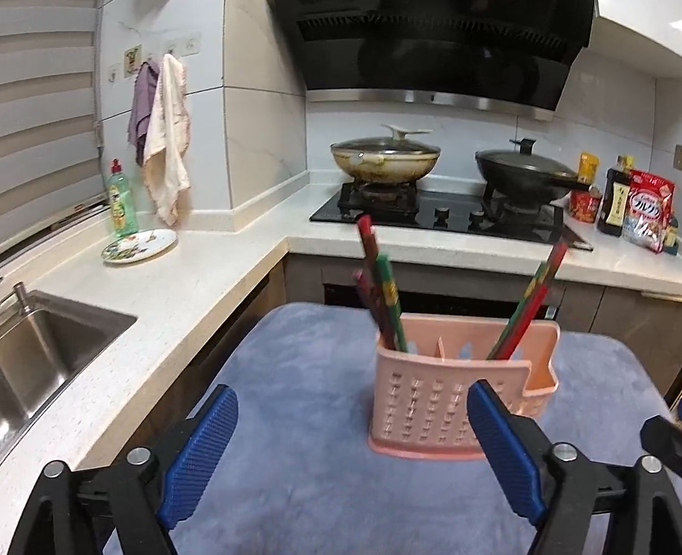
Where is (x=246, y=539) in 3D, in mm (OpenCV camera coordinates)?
(-90, 240, 233)

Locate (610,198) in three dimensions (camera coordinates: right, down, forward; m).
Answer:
(0.856, -0.266, 0.800)

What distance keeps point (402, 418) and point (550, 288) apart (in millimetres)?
592

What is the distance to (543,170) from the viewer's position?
71.4cm

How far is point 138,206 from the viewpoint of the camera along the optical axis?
32.75 inches

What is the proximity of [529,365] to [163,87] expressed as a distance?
2.878 feet

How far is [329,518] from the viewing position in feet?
0.85

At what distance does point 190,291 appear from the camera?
1.765 ft

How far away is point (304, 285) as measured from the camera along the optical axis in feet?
2.71

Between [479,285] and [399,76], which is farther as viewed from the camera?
[399,76]

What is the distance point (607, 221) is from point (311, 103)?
44.38 inches

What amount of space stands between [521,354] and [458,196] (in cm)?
89.1

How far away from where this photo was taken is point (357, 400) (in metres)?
0.40

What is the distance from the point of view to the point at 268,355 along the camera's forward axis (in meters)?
0.48

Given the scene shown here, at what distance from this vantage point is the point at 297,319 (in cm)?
56.3

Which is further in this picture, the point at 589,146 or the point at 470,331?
the point at 589,146

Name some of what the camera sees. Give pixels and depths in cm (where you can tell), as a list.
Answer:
- patterned plate (139, 246): 71.2 cm
- cereal bag (647, 210)
- blue-grey plush cloth (327, 550): 22.9 cm
- pink perforated utensil holder (437, 396): 28.0 cm
- black hob (448, 210): 80.8 cm
- dish soap bottle (122, 199): 77.8 cm

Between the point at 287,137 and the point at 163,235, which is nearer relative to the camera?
the point at 163,235
